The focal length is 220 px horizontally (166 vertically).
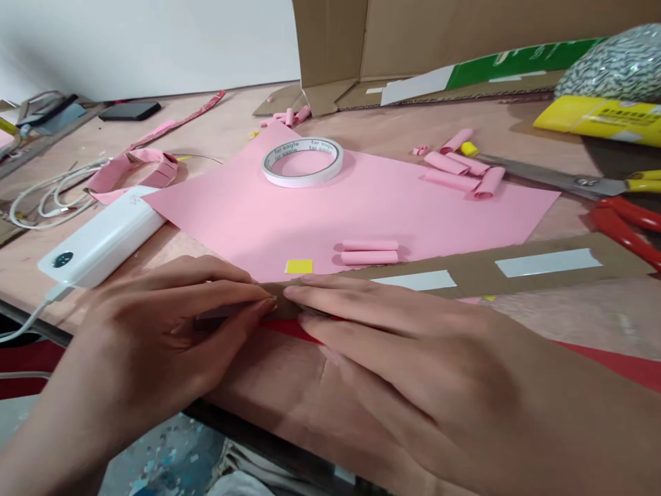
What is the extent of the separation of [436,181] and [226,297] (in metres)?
0.218

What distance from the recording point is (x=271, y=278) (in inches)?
6.72

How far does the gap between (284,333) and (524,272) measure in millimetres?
163

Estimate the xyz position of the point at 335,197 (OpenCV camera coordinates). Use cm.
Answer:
(0.3, -6.5, 21.8)

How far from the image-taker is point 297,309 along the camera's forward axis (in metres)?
0.157

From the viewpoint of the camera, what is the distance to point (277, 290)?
16.4cm

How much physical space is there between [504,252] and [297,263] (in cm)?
14.4

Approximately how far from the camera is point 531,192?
0.673 feet

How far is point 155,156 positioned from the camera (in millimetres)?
273

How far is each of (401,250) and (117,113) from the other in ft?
2.143

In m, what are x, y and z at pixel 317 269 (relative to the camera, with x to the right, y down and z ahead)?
(-0.011, 0.023, 0.175)

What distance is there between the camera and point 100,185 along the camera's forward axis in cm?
24.9

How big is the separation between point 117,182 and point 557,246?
488 millimetres

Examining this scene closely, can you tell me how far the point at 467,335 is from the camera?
9.0 cm

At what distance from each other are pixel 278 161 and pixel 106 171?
10.00 inches

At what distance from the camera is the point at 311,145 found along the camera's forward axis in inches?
10.10

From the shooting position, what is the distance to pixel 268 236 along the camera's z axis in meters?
0.195

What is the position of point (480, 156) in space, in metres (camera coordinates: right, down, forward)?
(0.134, -0.111, 0.230)
